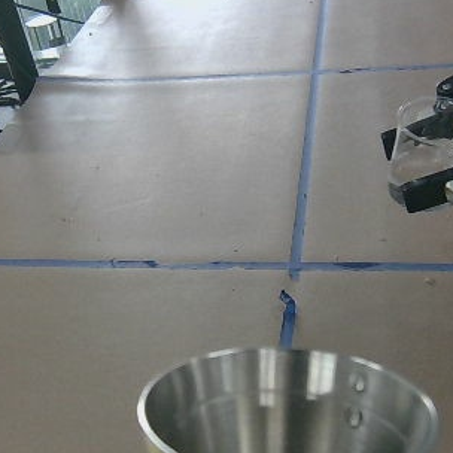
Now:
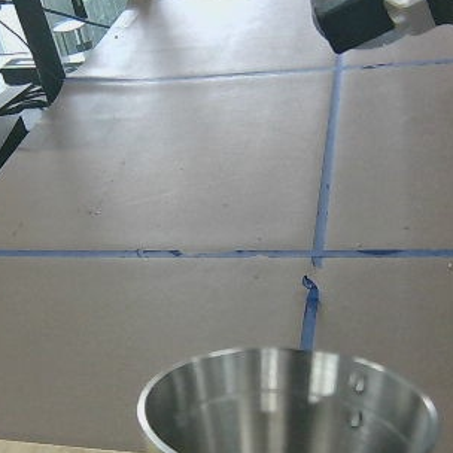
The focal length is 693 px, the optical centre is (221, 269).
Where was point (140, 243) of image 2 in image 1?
[115, 253]
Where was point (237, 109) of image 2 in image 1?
[214, 113]
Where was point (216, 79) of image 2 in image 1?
[192, 81]
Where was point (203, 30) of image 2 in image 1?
[179, 29]
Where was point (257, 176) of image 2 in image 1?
[233, 184]
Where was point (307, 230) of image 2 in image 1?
[284, 241]
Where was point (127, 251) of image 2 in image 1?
[101, 260]
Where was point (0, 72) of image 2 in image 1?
out of view
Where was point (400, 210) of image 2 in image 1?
[377, 222]
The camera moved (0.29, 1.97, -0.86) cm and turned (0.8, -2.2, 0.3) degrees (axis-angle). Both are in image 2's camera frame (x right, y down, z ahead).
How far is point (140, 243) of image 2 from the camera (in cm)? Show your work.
In image 1: (115, 253)
Lens distortion: small
Without the rotation = (115, 253) rotated by (-0.8, 2.2, -0.3) degrees = (142, 263)
Disparity in y = 263 - 243 = 20 px
Pixels from centre = 263 - 269 = -6 px
Depth = (focal length · move down - pixels from centre · move ahead) / disparity = (693 · 1.97 - (-6) · (-0.86)) / 20 = (1365.21 - 5.16) / 20 = 1360.05 / 20 = 68.0 cm
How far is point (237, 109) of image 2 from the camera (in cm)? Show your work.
In image 1: (214, 113)
Lens distortion: small
Without the rotation = (214, 113) rotated by (-0.8, 2.2, -0.3) degrees = (240, 123)
Disparity in y = 123 - 109 = 14 px
Pixels from centre = 123 - 269 = -146 px
Depth = (focal length · move down - pixels from centre · move ahead) / disparity = (693 · 1.97 - (-146) · (-0.86)) / 14 = (1365.21 - 125.56) / 14 = 1239.65 / 14 = 88.5 cm
